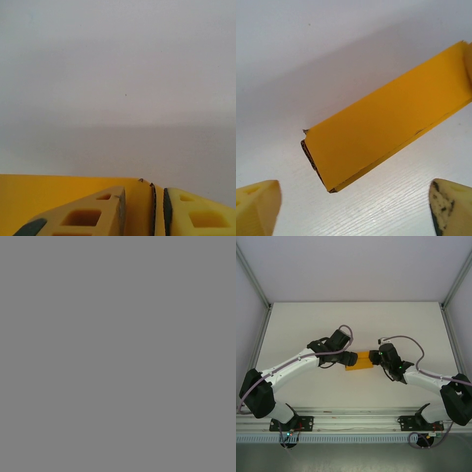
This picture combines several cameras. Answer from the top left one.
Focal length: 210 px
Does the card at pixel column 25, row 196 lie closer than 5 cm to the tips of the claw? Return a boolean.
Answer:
False
